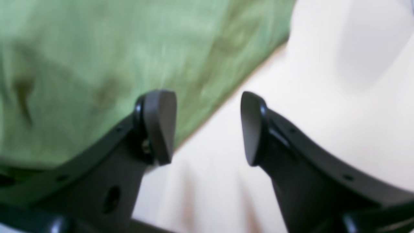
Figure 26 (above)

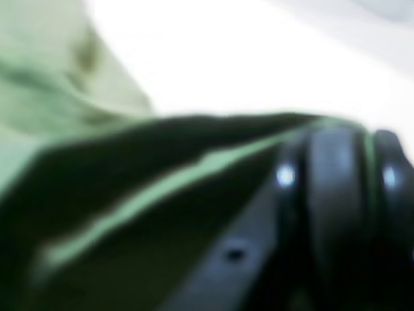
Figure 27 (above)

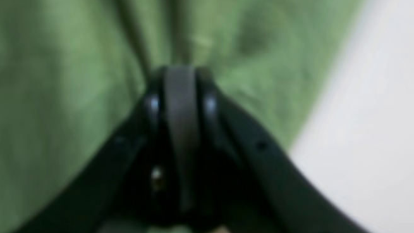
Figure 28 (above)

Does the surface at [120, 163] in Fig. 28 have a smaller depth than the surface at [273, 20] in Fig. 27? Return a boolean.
True
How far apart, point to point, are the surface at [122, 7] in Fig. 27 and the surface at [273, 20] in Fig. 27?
0.118 m.
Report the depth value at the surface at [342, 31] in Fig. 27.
0.499 m.
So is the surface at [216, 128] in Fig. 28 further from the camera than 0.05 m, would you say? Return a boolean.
True
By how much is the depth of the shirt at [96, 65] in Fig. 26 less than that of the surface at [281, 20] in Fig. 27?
0.332 m.
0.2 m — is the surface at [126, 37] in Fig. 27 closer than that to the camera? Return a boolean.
False
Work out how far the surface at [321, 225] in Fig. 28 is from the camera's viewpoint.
0.061 m.
